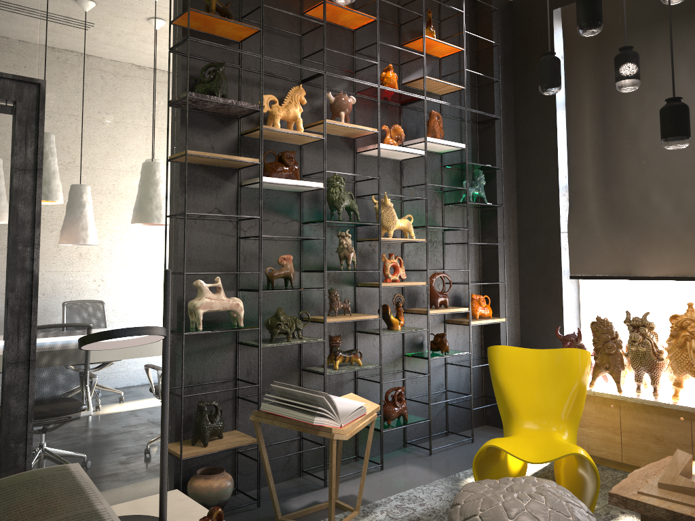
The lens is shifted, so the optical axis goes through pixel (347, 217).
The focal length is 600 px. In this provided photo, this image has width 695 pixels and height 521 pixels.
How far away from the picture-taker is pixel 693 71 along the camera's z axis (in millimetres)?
4455

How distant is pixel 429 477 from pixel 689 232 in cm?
258

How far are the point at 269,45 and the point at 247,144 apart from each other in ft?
2.40

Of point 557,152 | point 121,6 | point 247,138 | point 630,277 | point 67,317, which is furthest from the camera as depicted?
point 557,152

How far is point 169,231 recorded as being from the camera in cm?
365

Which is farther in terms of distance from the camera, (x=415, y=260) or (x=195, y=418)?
(x=415, y=260)

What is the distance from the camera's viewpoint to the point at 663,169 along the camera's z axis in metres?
4.58

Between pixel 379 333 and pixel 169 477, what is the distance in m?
1.63

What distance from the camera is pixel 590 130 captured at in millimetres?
5052

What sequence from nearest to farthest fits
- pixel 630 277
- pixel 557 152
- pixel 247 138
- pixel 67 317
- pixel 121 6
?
pixel 67 317 → pixel 121 6 → pixel 247 138 → pixel 630 277 → pixel 557 152

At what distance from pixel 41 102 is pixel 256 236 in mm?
1397

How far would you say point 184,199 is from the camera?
12.0ft

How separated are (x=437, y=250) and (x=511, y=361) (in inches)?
54.4

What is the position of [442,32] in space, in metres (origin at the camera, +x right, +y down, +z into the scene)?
(0.84, -1.64, 5.33)

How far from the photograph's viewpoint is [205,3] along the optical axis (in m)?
3.64

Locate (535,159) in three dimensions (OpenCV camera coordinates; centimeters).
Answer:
(170, -53, 544)

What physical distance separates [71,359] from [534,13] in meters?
4.74

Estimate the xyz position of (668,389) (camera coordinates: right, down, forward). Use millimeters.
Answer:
(2300, 1232, 4297)

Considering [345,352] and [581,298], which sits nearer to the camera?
[345,352]

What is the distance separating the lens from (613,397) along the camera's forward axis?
4134 mm

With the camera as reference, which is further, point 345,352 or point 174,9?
point 345,352

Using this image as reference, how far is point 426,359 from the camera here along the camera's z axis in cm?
493

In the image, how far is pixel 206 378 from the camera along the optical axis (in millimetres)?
3675
